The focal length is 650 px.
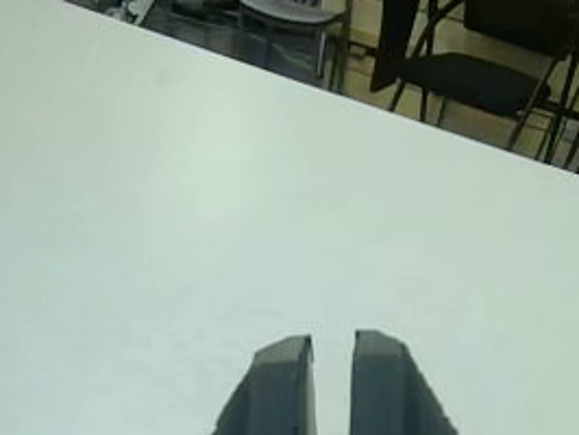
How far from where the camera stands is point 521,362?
0.306m

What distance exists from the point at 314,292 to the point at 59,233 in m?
0.136

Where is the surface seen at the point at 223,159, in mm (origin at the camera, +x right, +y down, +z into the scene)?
(-46, -38, 474)

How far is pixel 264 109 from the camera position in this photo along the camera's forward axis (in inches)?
23.13

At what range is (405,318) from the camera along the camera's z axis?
0.326 metres

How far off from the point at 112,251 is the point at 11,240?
4.8cm

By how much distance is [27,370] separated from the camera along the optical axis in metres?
0.251

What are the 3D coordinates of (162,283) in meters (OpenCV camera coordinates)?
(-0.062, 0.032, 0.322)

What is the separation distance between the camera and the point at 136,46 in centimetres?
69.5

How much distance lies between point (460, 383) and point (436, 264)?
113 mm

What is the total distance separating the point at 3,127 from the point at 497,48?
2.551 metres

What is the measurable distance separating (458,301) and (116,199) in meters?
0.206

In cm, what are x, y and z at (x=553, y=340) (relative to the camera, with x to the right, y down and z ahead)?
(13.9, 6.3, 32.8)

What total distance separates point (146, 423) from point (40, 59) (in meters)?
0.452

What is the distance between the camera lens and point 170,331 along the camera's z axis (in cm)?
28.8

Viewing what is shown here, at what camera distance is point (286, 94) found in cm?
63.9

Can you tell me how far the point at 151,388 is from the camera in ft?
0.828

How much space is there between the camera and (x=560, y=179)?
556 millimetres
